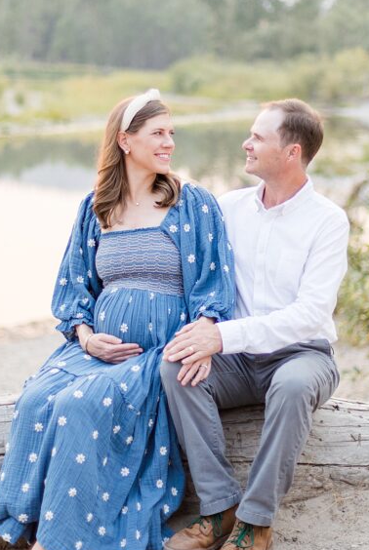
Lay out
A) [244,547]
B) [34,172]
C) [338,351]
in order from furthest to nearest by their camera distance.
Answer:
[34,172] > [338,351] > [244,547]

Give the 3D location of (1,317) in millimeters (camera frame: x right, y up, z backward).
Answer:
(-1868, -430, -10050)

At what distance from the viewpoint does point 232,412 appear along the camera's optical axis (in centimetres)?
313

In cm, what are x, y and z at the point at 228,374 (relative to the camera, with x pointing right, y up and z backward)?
(14, -30, -299)

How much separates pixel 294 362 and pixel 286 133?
2.37ft

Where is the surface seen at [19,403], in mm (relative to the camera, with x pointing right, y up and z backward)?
(-492, -380, -2940)

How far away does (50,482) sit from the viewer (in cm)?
283

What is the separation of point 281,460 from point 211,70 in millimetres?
15079

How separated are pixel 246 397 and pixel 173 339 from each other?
1.05ft

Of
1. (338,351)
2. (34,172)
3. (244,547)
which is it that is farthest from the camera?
(34,172)

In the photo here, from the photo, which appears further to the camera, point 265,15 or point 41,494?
point 265,15

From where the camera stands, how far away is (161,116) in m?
3.10

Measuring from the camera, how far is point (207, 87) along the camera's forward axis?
17.3 metres

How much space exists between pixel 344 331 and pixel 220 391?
140 inches

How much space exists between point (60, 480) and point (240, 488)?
1.84 ft

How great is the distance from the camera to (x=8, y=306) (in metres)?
10.6

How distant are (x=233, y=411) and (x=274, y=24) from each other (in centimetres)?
1507

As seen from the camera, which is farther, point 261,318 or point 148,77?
point 148,77

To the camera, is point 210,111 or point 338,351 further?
point 210,111

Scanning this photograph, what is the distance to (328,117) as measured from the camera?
58.1 ft

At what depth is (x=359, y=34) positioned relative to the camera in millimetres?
17318

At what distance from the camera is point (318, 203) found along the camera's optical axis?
3.10 meters

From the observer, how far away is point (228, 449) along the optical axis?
308 cm
